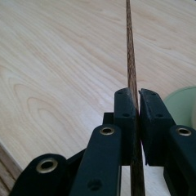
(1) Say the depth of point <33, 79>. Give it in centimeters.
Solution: approx. 24.1 cm
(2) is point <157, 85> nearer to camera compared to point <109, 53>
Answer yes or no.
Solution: yes
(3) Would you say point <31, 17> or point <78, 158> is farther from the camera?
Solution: point <31, 17>
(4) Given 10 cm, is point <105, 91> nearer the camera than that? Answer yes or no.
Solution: no
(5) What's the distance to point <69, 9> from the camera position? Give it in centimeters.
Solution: approx. 36.3 cm
